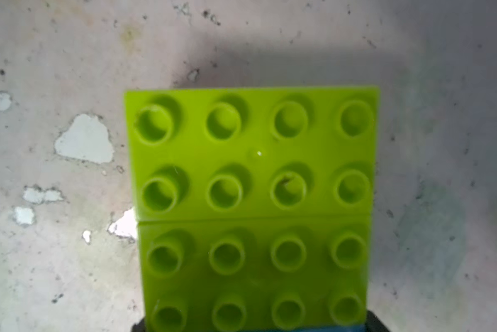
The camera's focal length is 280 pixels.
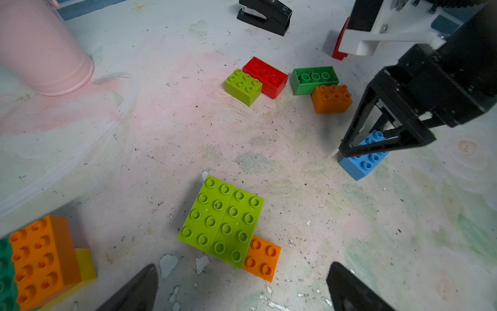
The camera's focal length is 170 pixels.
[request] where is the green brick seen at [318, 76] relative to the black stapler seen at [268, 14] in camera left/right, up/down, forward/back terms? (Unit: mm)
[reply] Right by 69 mm, down by 127 mm, back by 50 mm.
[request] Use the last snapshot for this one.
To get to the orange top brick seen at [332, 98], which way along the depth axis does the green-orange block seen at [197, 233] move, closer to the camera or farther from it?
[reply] Farther.
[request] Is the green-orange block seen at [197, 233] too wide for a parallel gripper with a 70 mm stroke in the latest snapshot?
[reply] No.
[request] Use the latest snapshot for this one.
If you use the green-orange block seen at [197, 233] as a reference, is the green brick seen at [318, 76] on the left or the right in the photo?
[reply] Right.
